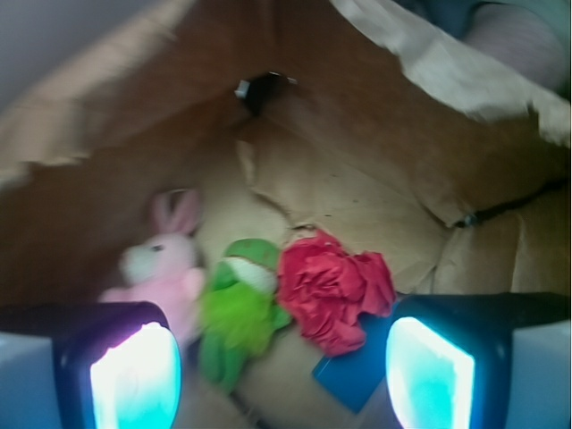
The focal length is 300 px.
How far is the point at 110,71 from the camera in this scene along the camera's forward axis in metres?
0.10

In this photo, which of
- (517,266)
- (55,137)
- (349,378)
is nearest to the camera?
(55,137)

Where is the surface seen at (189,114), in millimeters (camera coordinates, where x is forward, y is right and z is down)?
(179, -50, -64)

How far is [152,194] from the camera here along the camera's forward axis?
0.19 metres

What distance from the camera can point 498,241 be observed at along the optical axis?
0.14m

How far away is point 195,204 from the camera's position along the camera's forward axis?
0.646ft

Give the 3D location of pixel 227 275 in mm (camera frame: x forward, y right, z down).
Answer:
(154, -23, 30)

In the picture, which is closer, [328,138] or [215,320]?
[215,320]

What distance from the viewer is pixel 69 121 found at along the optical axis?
0.318 ft

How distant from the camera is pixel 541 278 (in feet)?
0.36

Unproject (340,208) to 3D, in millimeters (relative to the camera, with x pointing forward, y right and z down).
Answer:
(197, 46, -7)

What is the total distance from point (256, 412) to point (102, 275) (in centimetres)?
12.3

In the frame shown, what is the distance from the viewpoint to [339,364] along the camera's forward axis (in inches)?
6.17

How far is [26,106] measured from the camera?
0.10 metres

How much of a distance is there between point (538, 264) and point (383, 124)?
10.9 cm

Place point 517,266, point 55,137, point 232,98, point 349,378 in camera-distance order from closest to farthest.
point 55,137 < point 517,266 < point 349,378 < point 232,98

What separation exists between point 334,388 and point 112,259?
0.496ft

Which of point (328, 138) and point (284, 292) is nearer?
point (284, 292)

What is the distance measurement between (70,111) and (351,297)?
137 mm

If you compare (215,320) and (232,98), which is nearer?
(215,320)

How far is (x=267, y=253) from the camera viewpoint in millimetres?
161

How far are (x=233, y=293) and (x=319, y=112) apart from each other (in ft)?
0.42

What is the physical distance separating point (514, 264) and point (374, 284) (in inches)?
2.49
